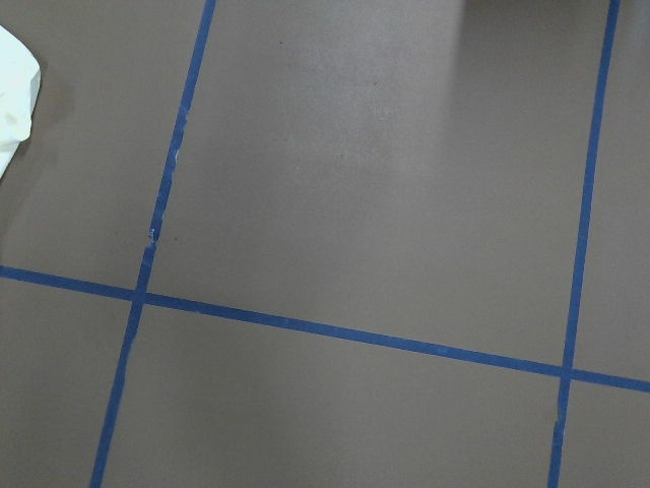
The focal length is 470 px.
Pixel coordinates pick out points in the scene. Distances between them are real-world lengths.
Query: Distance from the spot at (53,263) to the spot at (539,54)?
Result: roughly 20.1 inches
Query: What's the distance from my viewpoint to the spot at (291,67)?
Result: roughly 18.0 inches
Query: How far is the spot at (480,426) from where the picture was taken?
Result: roughly 17.0 inches
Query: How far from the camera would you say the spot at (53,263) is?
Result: roughly 16.6 inches
